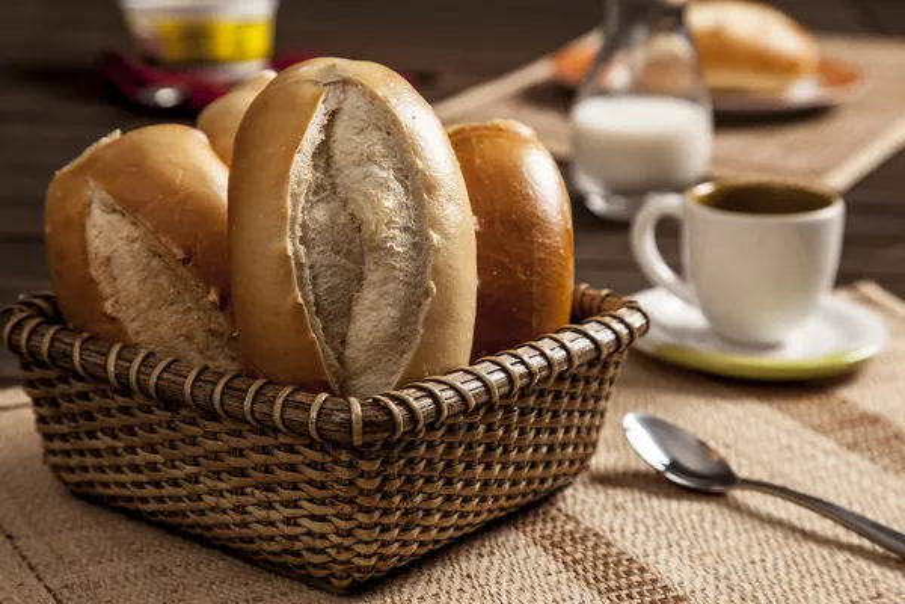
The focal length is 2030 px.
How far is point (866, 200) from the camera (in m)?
1.115
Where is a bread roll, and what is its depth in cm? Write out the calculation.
Position in the image: (347, 234)
Endpoints: (329, 59), (365, 394)
Apparent size = sqrt((365 - 329)^2 + (394 - 59)^2) = 337 px
Actual size ≈ 11.4 cm
Distance from the camera = focal length * actual size / apparent size = 2030 * 11.4 / 337 = 68.7 cm
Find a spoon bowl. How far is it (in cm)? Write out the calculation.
Position in the image: (679, 455)
Endpoints: (623, 420), (732, 486)
Apparent size = sqrt((732 - 623)^2 + (486 - 420)^2) = 127 px
Actual size ≈ 4.8 cm
Distance from the camera = focal length * actual size / apparent size = 2030 * 4.8 / 127 = 76.7 cm
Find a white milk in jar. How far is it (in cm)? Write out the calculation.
Position in the image: (640, 144)
Endpoints: (575, 148), (711, 139)
Apparent size = sqrt((711 - 575)^2 + (148 - 139)^2) = 136 px
Actual size ≈ 7.4 cm
Distance from the camera = focal length * actual size / apparent size = 2030 * 7.4 / 136 = 110.5 cm
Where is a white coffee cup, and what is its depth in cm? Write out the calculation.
Position in the image: (747, 254)
Endpoints: (632, 246), (837, 258)
Apparent size = sqrt((837 - 632)^2 + (258 - 246)^2) = 205 px
Actual size ≈ 8.7 cm
Distance from the camera = focal length * actual size / apparent size = 2030 * 8.7 / 205 = 86.2 cm
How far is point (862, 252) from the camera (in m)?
1.027
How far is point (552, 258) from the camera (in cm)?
73.3
